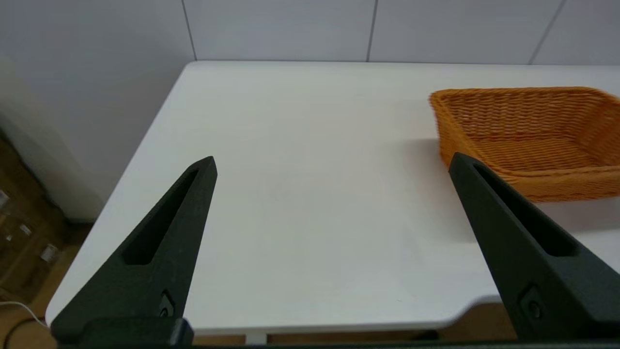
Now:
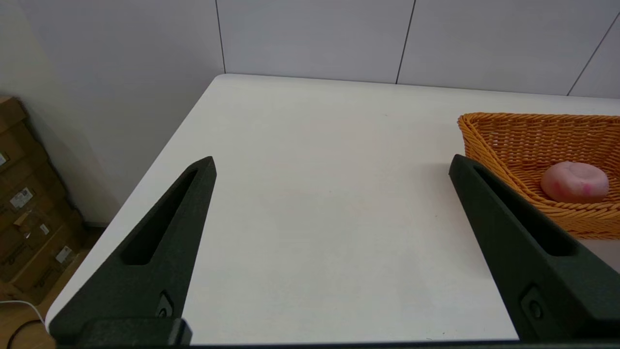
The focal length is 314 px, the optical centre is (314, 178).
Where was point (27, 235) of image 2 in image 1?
[8, 237]
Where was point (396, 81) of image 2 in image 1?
[367, 59]
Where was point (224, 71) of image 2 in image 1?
[195, 57]
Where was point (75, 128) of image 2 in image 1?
[44, 125]
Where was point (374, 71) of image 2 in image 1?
[345, 50]
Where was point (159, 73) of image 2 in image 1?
[127, 64]
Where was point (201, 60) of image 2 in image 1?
[169, 48]
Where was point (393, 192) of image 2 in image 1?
[366, 171]
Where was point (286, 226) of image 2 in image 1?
[267, 211]
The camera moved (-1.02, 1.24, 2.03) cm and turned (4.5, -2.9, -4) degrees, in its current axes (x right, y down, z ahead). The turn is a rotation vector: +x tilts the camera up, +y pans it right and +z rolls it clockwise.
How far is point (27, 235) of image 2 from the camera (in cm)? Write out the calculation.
Same point in image 1: (8, 237)
Lens distortion: small
Corrected for the turn = (8, 237) rotated by (-4.5, 2.9, 4) degrees = (29, 239)
Shift in y = 239 - 235 = 4 px, too small to triangulate
Estimated depth ≈ 89.6 cm
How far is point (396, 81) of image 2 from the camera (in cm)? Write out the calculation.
Same point in image 1: (367, 59)
Lens distortion: small
Corrected for the turn = (367, 59) rotated by (-4.5, 2.9, 4) degrees = (389, 90)
Shift in y = 90 - 81 = 9 px, too small to triangulate
Estimated depth ≈ 71.8 cm
